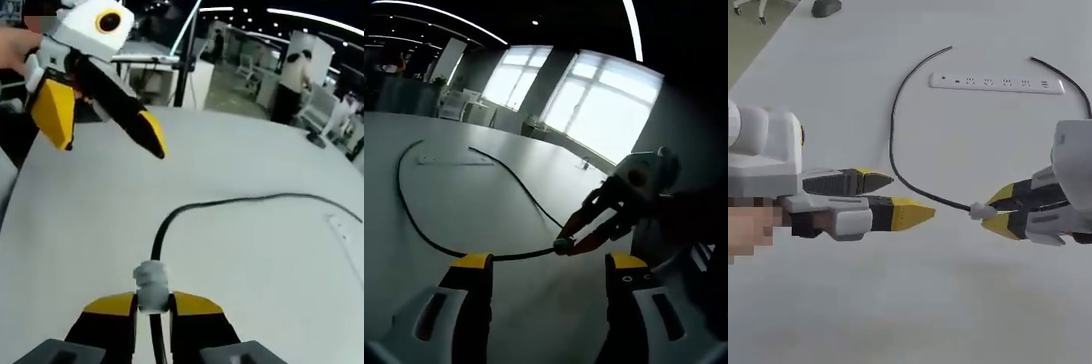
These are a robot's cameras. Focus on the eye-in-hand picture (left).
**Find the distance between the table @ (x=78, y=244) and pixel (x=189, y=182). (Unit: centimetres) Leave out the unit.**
20.2

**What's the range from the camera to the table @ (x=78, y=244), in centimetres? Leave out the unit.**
21.8

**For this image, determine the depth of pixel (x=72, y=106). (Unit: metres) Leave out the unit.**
0.128

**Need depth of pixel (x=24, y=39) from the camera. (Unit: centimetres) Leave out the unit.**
14.2

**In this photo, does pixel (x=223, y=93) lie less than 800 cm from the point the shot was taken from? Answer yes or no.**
Yes

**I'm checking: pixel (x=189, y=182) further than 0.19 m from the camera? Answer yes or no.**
Yes

